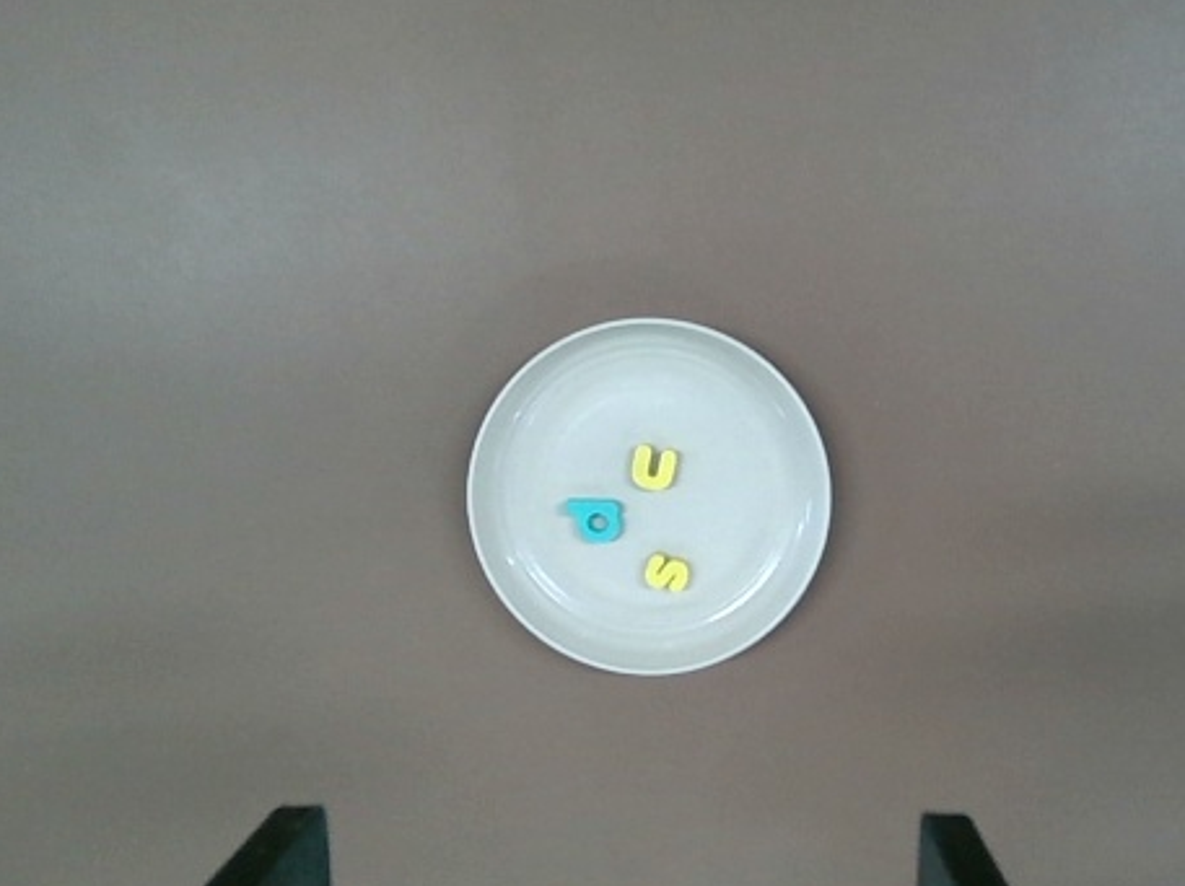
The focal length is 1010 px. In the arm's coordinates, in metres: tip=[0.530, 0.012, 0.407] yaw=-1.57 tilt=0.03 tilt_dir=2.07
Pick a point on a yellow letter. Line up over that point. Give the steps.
Yellow letter: at (654, 477)
Spot straight below the gripper: (693, 481)
Offset right in the picture ~ -0.022 m
Offset up in the picture ~ 0.003 m
Picture right, in the arm's axes = (cos(yaw), sin(yaw)) = (cos(-1.57), sin(-1.57)) = (0.001, -1.000)
Picture up, in the arm's axes = (-sin(yaw), cos(yaw)) = (1.000, 0.001)
Move = offset right * picture right + offset up * picture up = -0.022 * (0.001, -1.000) + 0.003 * (1.000, 0.001) = (0.003, 0.022) m
New position = tip + move = (0.530, 0.012) + (0.003, 0.022) = (0.533, 0.034) m
Distance to move = sqrt(0.003**2 + 0.022**2) = 0.022 m
Lined up before moving (within 0.02 m)? 0.022 >= 0.02, so no
